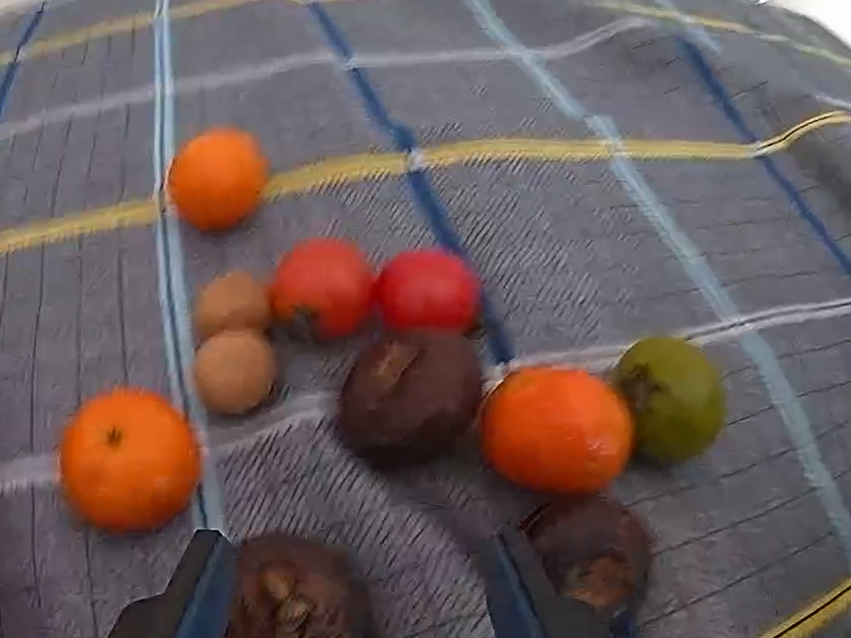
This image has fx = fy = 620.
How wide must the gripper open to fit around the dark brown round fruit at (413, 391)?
1.5 inches.
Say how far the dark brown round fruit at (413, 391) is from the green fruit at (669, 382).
2.8 inches.
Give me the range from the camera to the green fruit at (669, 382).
6.1 inches.
